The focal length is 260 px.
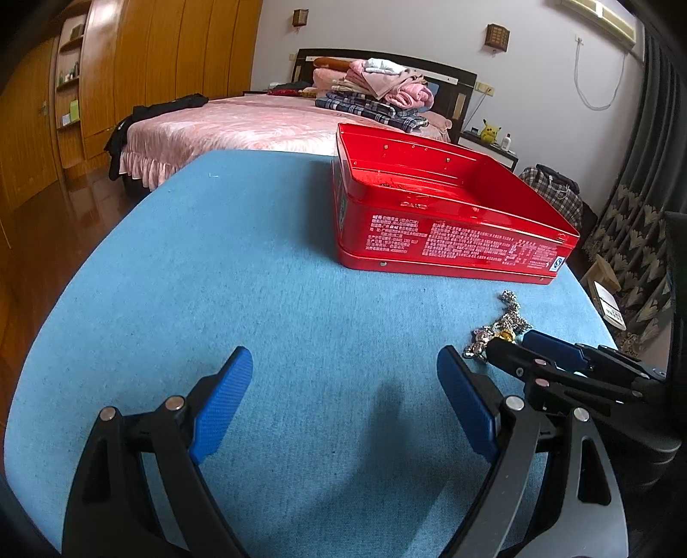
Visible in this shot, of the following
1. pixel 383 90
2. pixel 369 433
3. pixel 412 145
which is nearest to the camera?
pixel 369 433

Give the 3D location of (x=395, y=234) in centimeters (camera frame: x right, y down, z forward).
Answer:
(3.4, -3.2, 17.4)

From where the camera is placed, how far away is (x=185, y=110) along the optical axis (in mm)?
1084

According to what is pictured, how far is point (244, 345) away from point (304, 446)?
2.47 inches

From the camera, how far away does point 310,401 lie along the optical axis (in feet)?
0.39

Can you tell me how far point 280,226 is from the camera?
8.76 inches

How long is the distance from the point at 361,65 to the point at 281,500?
5.062ft

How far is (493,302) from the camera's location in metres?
0.19

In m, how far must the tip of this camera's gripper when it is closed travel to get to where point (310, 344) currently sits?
0.02

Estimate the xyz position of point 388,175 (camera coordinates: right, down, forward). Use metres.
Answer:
(0.063, -0.152, 0.355)

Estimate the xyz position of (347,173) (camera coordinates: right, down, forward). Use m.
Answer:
(0.002, -0.074, 0.170)

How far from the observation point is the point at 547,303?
0.20m

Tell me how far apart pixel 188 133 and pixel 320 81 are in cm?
120.2

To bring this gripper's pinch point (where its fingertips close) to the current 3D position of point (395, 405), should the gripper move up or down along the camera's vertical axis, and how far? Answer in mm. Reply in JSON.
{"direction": "down", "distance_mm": 28}

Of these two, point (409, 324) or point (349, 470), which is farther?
point (409, 324)

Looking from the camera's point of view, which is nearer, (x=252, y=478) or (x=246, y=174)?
(x=252, y=478)

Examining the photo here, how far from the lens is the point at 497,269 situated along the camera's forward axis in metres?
0.20

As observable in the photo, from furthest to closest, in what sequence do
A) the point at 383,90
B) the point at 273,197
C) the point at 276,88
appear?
the point at 276,88 → the point at 383,90 → the point at 273,197

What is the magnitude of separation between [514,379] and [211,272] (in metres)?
0.22

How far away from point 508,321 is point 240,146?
2.217 ft

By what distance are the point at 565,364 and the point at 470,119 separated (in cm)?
236.3

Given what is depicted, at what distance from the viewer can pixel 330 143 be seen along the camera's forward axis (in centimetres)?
71.0

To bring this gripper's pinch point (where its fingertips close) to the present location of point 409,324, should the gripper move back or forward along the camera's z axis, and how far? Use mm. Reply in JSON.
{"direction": "forward", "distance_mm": 34}

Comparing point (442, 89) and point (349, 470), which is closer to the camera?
point (349, 470)

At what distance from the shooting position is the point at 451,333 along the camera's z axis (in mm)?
164

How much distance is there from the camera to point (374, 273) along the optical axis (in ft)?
0.64

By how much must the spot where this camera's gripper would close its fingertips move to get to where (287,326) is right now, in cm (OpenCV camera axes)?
(-3.3, -0.9, 1.8)
